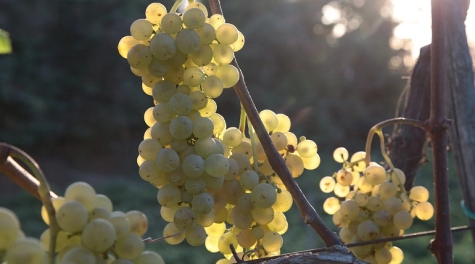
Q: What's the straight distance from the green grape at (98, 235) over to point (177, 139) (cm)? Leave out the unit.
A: 12.7
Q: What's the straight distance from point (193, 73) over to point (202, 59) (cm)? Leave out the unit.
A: 1.0
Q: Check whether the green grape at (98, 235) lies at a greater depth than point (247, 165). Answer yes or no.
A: No
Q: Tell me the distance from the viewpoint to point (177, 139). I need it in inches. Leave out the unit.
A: 17.0
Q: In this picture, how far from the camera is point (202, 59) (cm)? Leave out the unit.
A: 43.1
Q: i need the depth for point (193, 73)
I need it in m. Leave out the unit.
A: 0.430
